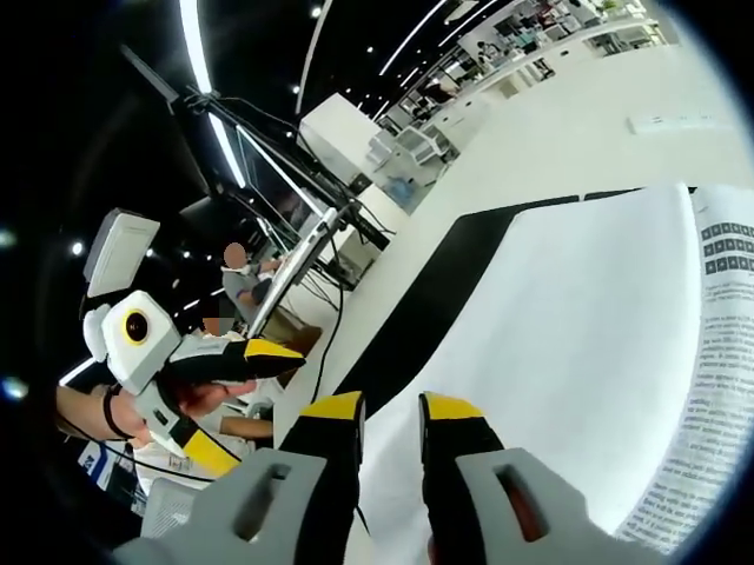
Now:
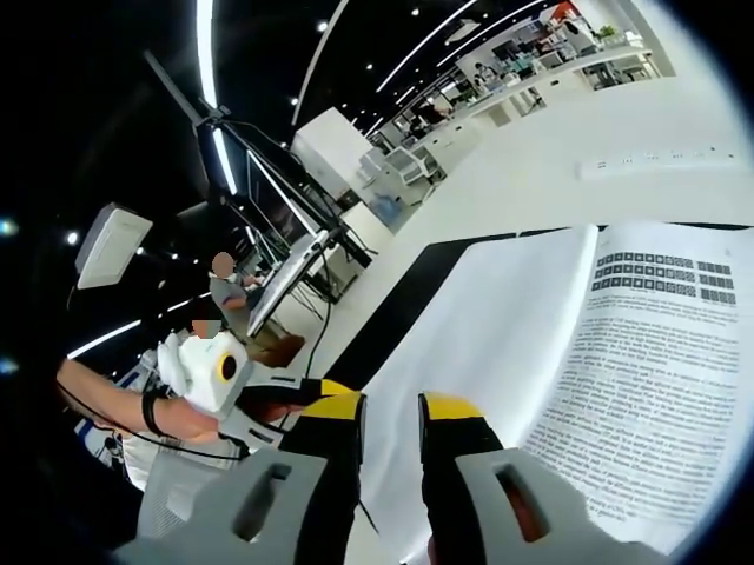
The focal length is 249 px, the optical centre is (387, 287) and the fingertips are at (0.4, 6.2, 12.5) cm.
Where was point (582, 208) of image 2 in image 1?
[647, 168]
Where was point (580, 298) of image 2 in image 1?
[695, 281]
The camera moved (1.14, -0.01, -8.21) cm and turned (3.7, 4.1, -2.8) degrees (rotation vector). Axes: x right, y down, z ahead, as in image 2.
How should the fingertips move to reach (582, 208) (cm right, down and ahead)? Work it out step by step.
Same point in image 1: (647, 168)
Lens distortion: too large to triangulate
Depth ≈ 19.9 cm
Right of the camera ≈ 21.3 cm
Down from the camera ≈ -8.6 cm
Offset = (right, down, depth) - fingertips = (21.3, -8.6, 19.9) - (0.4, 6.2, 12.5) = (20.9, -14.8, 7.4) cm
Would closing now pinch that exact spot? no
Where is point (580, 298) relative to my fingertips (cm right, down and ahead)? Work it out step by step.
Same point in image 1: (695, 281)
Lens distortion: too large to triangulate
Depth ≈ 13.8 cm
Right of the camera ≈ 13.7 cm
Down from the camera ≈ 0.8 cm
Offset = (right, down, depth) - fingertips = (13.7, 0.8, 13.8) - (0.4, 6.2, 12.5) = (13.3, -5.4, 1.3) cm
Would closing now pinch that exact spot? no
